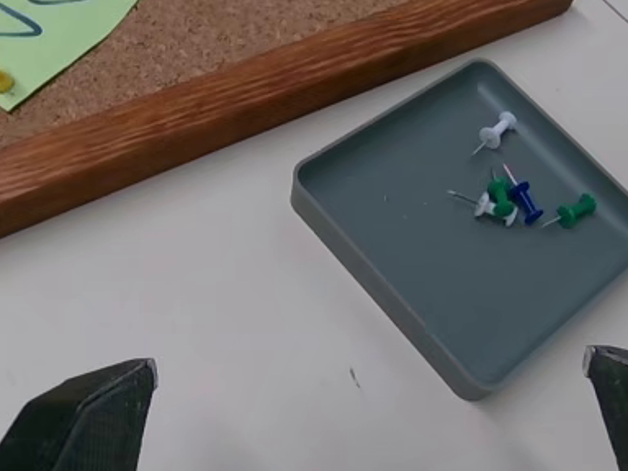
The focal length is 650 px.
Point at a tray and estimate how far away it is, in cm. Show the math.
Location: (403, 269)
Opposite edges: (382, 111), (568, 320)
Size in the image = √((568 - 382)² + (320 - 111)²) = 280 px
Real size ≈ 8.9 cm
Distance from the camera = focal length × real size / size in the image = 650 × 8.9 / 280 = 20.7 cm
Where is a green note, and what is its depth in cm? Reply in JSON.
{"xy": [25, 7], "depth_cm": 20.6}
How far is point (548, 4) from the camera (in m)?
0.248
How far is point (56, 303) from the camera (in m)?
0.180
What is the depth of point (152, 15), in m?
0.213
